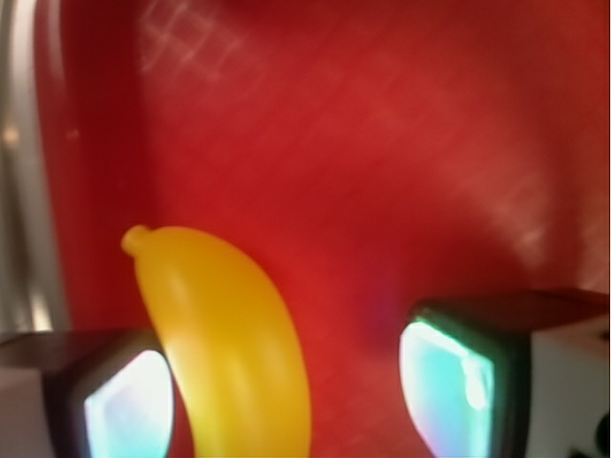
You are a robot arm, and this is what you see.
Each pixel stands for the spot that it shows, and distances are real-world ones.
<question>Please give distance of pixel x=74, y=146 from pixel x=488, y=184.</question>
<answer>3.4 in</answer>
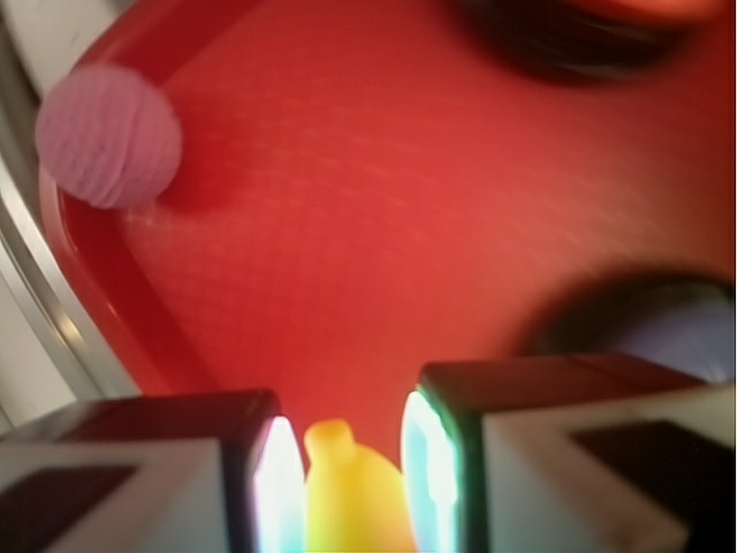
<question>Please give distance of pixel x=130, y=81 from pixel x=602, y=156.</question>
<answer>5.3 in</answer>
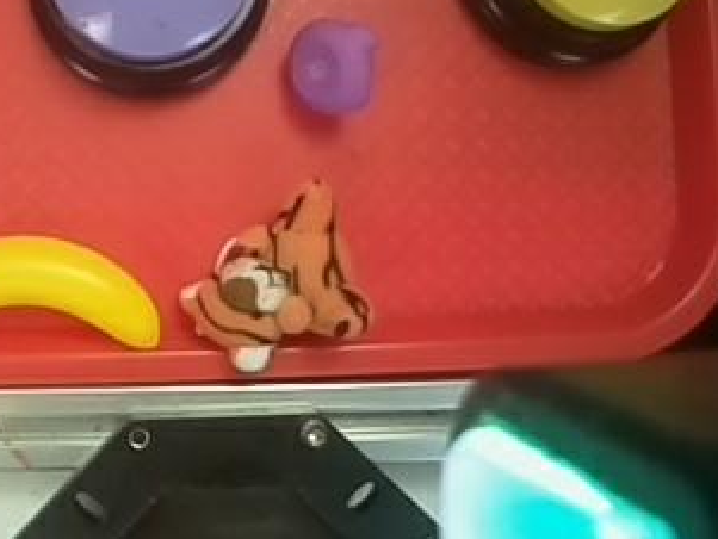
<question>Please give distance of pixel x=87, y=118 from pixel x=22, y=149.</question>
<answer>1.0 in</answer>
